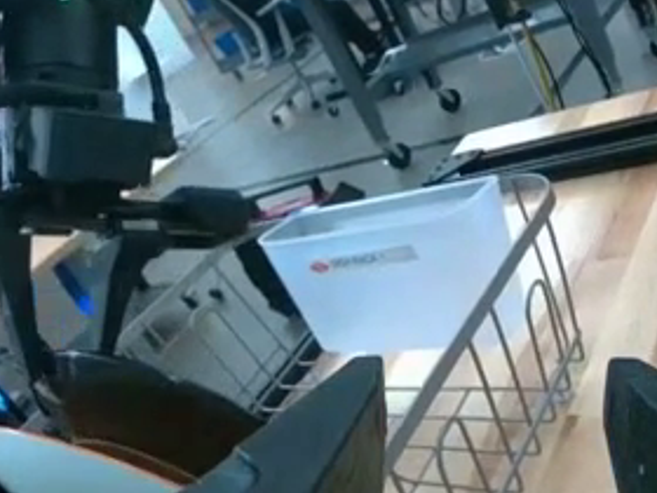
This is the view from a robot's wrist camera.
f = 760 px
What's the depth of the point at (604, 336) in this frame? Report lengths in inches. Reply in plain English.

The point at (604, 336) lies at roughly 20.4 inches from the camera.

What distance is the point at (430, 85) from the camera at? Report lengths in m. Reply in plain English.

The point at (430, 85) sits 3.984 meters from the camera.

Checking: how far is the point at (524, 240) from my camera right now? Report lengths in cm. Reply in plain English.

Looking through the camera, the point at (524, 240) is about 40.2 centimeters away.

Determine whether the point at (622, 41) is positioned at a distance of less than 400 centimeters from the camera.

yes

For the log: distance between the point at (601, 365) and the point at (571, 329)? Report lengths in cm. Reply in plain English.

Measured point to point, the point at (601, 365) and the point at (571, 329) are 5.0 centimeters apart.

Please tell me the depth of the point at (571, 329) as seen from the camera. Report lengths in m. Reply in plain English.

From the lens, the point at (571, 329) is about 0.541 meters away.

